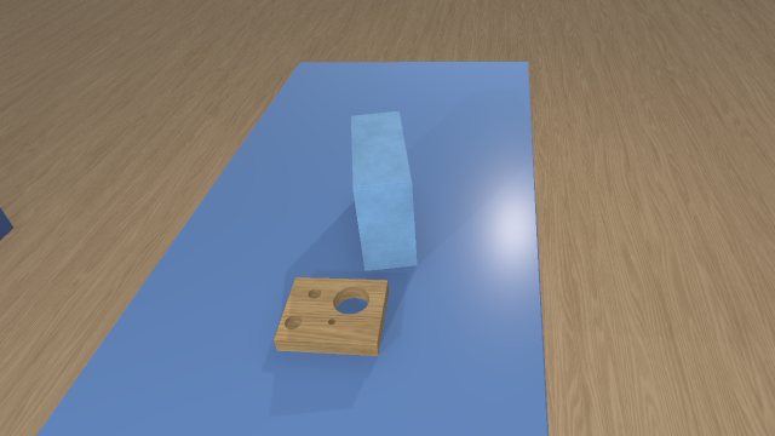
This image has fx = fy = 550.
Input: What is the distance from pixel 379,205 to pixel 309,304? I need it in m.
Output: 0.16 meters
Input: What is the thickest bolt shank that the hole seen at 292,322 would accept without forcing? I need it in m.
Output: 0.02 meters
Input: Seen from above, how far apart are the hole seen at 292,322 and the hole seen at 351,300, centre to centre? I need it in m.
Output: 0.08 meters
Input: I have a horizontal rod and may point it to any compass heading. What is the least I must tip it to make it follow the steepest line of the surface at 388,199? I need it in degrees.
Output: 90°
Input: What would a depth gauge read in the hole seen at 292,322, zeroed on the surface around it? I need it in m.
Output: 0.01 meters
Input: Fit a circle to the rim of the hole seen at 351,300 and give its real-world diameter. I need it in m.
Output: 0.05 meters
